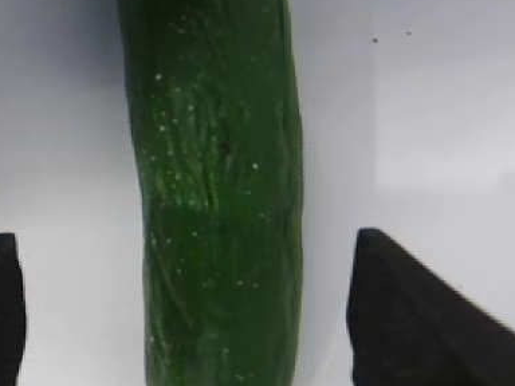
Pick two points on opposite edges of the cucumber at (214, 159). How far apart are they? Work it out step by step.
Actual size: about 4.2 cm
Endpoints: (138, 166), (302, 153)
Size in pixels = sqrt((302 - 138)^2 + (166 - 153)^2) = 165 px
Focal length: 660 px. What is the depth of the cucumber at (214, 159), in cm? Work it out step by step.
Depth = focal length * actual size / size in pixels = 660 * 4.2 / 165 = 16.8 cm
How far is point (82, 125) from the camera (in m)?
0.19
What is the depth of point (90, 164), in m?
0.19
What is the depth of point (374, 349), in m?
0.10
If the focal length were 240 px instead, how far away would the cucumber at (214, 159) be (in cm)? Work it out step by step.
Depth = focal length * actual size / size in pixels = 240 * 4.2 / 165 = 6.1 cm
